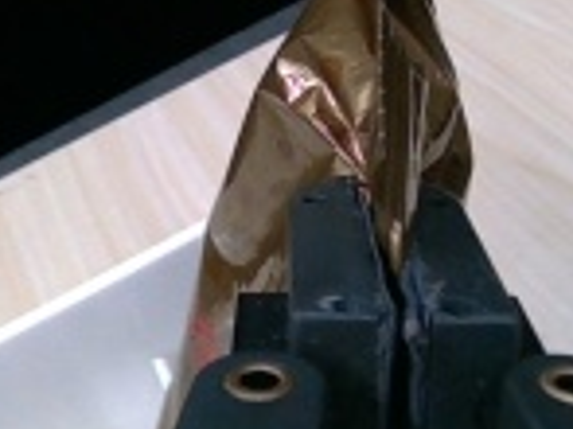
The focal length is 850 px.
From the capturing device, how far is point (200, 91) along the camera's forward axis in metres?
0.405

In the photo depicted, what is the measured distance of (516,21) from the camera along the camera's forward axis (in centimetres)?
39.2

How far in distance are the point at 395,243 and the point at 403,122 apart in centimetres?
1.4

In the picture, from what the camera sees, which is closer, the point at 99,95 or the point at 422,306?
the point at 422,306

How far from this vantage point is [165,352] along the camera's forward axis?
0.815ft

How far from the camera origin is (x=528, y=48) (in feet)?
1.244

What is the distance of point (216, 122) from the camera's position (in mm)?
390

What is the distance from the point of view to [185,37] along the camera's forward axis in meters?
1.002

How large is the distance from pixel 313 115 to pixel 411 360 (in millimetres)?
49

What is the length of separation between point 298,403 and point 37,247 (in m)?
0.317

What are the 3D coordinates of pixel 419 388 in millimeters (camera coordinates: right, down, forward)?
(12, 16, 80)

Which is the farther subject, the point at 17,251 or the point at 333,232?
the point at 17,251

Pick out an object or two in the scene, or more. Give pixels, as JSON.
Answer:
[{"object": "crinkled foil packet", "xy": [360, 99]}]

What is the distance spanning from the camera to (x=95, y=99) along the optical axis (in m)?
0.985

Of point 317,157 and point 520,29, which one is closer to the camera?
point 317,157

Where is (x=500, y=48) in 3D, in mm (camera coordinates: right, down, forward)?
(98, -76, 383)

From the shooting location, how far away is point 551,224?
1.044 ft

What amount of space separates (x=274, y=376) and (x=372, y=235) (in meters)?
0.027
